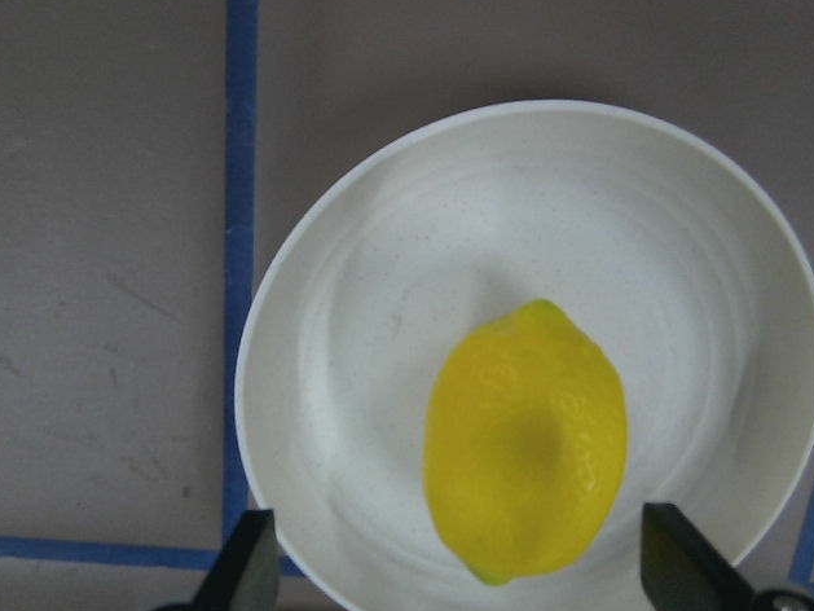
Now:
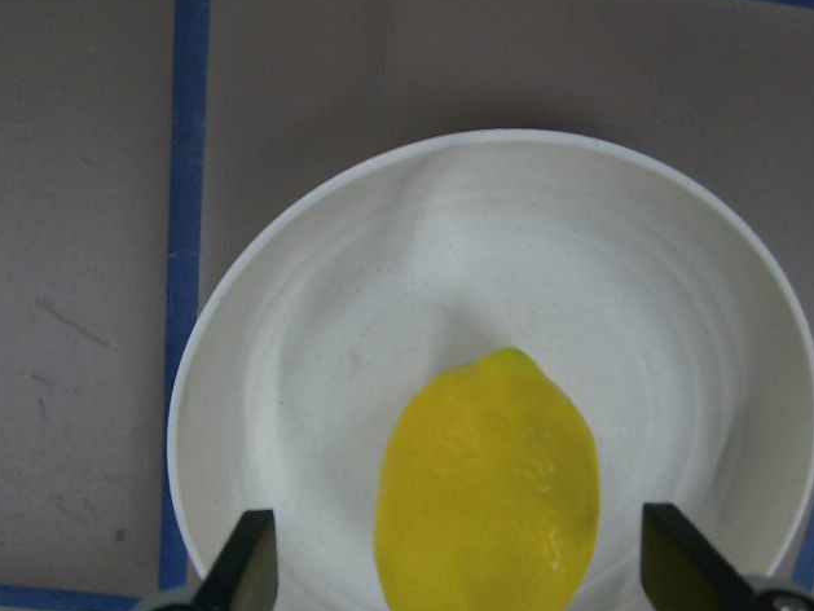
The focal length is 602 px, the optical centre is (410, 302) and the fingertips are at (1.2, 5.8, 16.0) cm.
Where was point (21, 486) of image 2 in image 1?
[95, 449]
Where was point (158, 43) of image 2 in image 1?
[212, 38]
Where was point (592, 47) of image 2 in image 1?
[604, 21]
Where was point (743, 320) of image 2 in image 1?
[753, 270]
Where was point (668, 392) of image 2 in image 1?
[685, 341]
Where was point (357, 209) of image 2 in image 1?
[396, 181]
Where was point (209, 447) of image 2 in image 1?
[269, 404]
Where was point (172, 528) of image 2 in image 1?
[234, 483]
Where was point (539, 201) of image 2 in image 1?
[560, 167]
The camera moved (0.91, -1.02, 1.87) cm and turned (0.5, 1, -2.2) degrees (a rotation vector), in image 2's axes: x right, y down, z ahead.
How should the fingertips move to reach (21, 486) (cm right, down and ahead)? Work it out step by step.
Same point in image 1: (95, 449)
Lens distortion: small
Corrected for the turn = (95, 449) rotated by (-0.5, -1, 2.2) degrees = (75, 443)
Parallax in x = 75 - 21 = 54 px
Pixels from centre = 75 - 410 = -335 px
Depth = (focal length * move right - pixels from centre * move ahead) / parallax = (602 * 0.91 - (-335) * 1.87) / 54 = (547.82 - (-626.45)) / 54 = 1174.27 / 54 = 21.7 cm
Right of the camera = (x - centre x) * depth / focal length = (21 - 410) * 21.7 / 602 = -14.0 cm
Down from the camera = (y - centre y) * depth / focal length = (486 - 302) * 21.7 / 602 = 6.6 cm
From the fingertips = (right, down, depth) - fingertips = (-14.0, 6.6, 21.7) - (1.2, 5.8, 16.0) = (-15.2, 0.8, 5.7) cm
Between the fingers? no
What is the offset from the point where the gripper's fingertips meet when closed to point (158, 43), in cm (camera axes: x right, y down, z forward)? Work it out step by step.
Same point in image 1: (212, 38)
Lens distortion: small
Corrected for the turn = (212, 38) rotated by (-0.5, -1, 2.2) degrees = (211, 35)
Parallax in x = 211 - 158 = 53 px
Pixels from centre = 211 - 410 = -199 px
Depth = (focal length * move right - pixels from centre * move ahead) / parallax = (602 * 0.91 - (-199) * 1.87) / 53 = (547.82 - (-372.13)) / 53 = 919.95 / 53 = 17.4 cm
Right of the camera = (x - centre x) * depth / focal length = (158 - 410) * 17.4 / 602 = -7.3 cm
Down from the camera = (y - centre y) * depth / focal length = (43 - 302) * 17.4 / 602 = -7.5 cm
From the fingertips = (right, down, depth) - fingertips = (-7.3, -7.5, 17.4) - (1.2, 5.8, 16.0) = (-8.5, -13.3, 1.4) cm
Between the fingers? no
